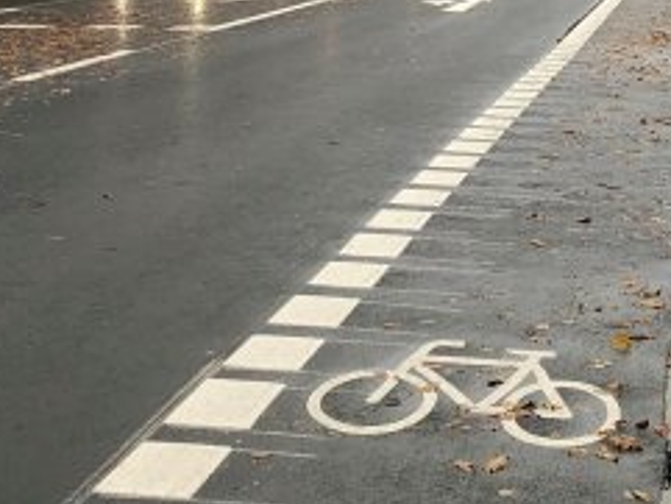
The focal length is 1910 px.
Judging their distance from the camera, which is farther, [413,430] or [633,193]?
[633,193]

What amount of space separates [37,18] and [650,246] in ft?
53.5

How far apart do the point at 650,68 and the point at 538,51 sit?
1.99 meters

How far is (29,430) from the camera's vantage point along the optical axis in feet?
19.6

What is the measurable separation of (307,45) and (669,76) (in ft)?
13.9

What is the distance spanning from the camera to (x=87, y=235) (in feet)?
30.5

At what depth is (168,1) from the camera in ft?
91.6

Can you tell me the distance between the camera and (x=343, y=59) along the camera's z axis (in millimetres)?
18793

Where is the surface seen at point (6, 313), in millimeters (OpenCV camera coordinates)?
(-1291, 241, 7609)

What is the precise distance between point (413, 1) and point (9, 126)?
1554 cm

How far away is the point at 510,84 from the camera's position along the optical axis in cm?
1679

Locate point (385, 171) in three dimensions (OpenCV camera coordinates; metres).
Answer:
(0.30, -0.49, 11.48)

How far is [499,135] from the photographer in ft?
43.7

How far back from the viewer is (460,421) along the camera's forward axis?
6.09 metres

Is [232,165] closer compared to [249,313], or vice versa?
[249,313]

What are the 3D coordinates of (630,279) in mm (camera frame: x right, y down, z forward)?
(1307, 124, 8409)

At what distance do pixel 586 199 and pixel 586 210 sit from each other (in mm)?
374

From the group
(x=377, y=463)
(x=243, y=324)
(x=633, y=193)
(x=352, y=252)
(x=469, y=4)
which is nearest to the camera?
(x=377, y=463)

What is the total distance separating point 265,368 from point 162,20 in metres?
17.6

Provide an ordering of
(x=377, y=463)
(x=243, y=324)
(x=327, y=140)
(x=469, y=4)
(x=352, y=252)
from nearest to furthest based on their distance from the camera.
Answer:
(x=377, y=463), (x=243, y=324), (x=352, y=252), (x=327, y=140), (x=469, y=4)

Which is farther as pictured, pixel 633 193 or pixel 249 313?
pixel 633 193

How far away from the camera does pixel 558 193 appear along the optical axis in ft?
35.4

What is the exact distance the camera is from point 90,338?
7.19m
